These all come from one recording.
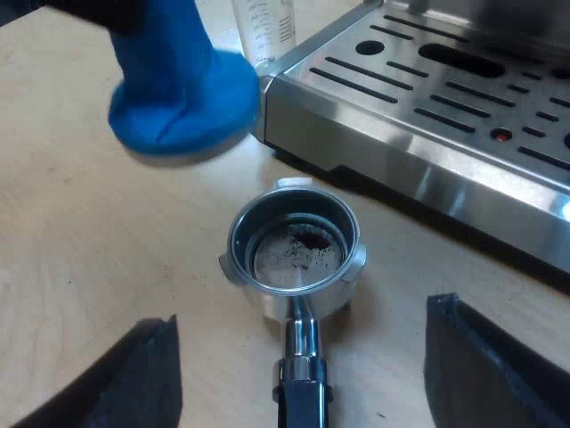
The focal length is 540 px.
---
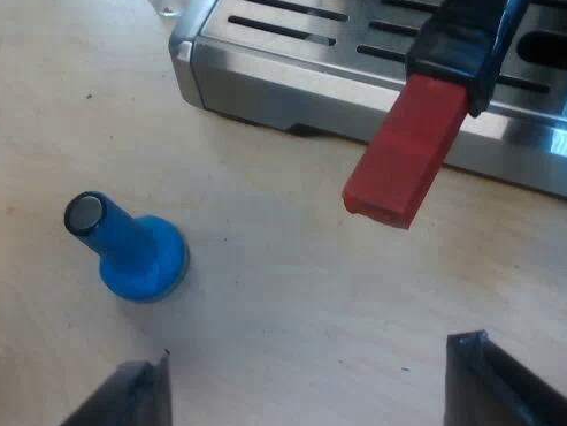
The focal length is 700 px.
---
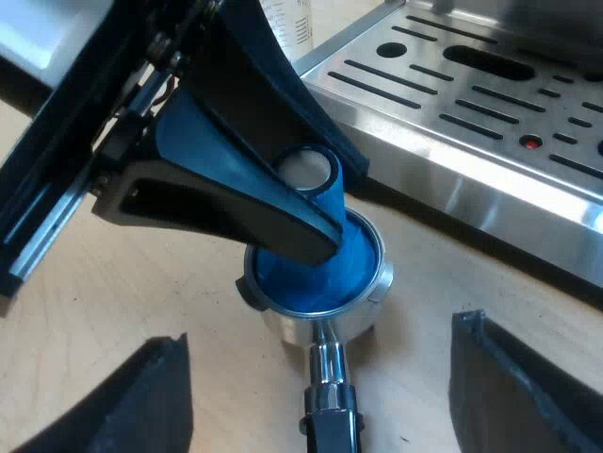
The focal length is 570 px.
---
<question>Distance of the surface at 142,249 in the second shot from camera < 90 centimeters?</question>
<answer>yes</answer>
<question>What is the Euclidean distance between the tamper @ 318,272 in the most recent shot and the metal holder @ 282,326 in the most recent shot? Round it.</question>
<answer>3 centimeters</answer>
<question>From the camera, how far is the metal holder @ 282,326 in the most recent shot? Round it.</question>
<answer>24 centimeters</answer>
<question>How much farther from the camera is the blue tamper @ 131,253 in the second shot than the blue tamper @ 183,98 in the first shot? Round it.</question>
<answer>21 centimeters</answer>
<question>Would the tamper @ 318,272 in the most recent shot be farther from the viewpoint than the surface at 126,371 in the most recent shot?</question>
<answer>yes</answer>
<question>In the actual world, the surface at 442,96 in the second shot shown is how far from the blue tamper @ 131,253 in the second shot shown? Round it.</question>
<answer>21 centimeters</answer>
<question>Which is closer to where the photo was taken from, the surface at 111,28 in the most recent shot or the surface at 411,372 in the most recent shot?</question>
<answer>the surface at 111,28 in the most recent shot</answer>
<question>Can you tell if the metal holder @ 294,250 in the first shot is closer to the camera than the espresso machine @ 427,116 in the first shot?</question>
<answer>yes</answer>
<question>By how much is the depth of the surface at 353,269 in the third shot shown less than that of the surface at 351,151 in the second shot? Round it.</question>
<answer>18 centimeters</answer>
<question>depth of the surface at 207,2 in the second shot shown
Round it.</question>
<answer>41 centimeters</answer>
